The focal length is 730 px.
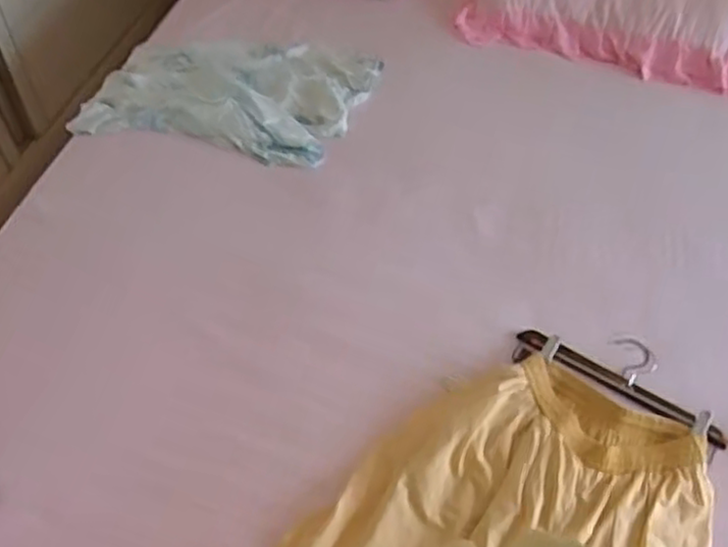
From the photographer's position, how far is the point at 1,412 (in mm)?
998

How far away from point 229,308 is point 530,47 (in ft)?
3.11

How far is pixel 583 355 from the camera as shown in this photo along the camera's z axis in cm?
107.8

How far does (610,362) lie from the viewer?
1072 mm

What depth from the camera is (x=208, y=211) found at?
1.21 m

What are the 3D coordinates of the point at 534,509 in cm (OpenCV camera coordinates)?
(21.4, 29.5, 90.8)

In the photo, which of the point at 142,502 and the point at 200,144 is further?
the point at 200,144

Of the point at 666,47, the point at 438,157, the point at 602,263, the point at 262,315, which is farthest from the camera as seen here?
the point at 438,157

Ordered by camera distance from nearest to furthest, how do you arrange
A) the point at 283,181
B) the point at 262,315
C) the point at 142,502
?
the point at 142,502
the point at 262,315
the point at 283,181

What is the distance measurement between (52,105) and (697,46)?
5.189ft

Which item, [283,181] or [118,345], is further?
[283,181]

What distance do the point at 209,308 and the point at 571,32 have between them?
101.4 centimetres

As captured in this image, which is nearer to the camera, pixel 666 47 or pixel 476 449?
pixel 476 449

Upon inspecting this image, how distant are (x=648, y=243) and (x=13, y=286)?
1.02 metres

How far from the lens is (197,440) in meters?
0.98

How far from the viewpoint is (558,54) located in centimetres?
158.0

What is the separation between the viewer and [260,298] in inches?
42.37

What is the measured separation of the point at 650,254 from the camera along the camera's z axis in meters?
1.18

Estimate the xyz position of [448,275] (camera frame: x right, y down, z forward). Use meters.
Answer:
(0.133, 0.002, 1.149)

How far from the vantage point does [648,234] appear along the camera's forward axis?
120.8 centimetres

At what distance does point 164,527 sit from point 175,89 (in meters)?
0.86

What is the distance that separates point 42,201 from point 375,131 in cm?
75.4

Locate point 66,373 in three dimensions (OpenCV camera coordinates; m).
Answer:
(-0.421, 0.141, 1.027)
